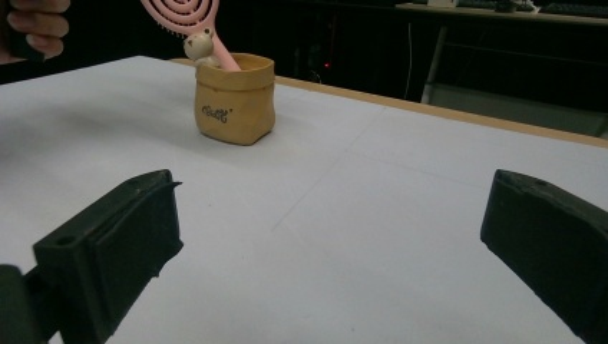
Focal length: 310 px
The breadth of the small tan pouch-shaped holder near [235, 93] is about 7.7 centimetres.
